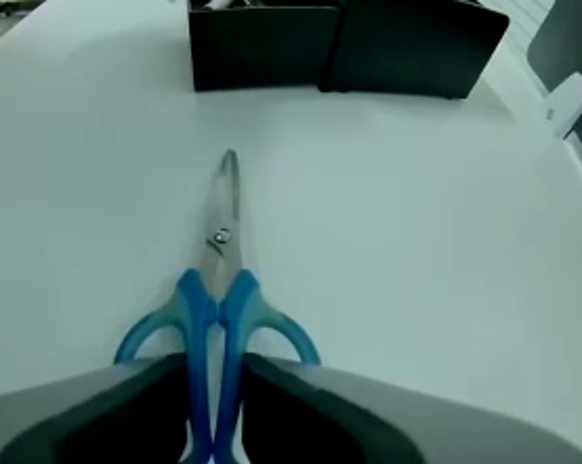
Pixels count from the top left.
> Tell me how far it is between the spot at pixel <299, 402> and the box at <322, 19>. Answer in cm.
My estimate is 20.5cm.
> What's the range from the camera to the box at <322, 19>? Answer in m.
The camera is 0.180m from the box at <322, 19>.
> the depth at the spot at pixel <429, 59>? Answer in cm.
I'd estimate 22.1cm.
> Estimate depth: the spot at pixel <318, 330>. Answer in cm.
Depth: 14.2cm.
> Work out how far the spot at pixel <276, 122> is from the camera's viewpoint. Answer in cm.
It's about 20.0cm away.
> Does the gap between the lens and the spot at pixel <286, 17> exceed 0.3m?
No.
